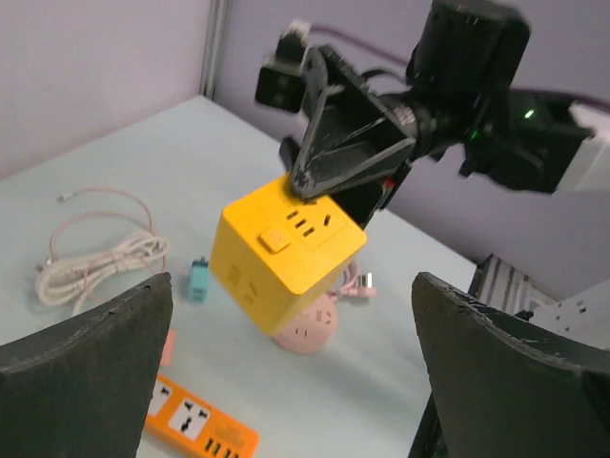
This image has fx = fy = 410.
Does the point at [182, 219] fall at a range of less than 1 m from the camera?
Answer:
Yes
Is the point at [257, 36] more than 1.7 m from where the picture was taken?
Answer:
No
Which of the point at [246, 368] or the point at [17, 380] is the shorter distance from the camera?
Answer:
point at [17, 380]
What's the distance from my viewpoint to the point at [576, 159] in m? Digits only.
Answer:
0.313
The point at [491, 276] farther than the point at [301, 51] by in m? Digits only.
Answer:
0.469
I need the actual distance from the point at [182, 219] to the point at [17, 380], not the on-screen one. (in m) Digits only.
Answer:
0.622
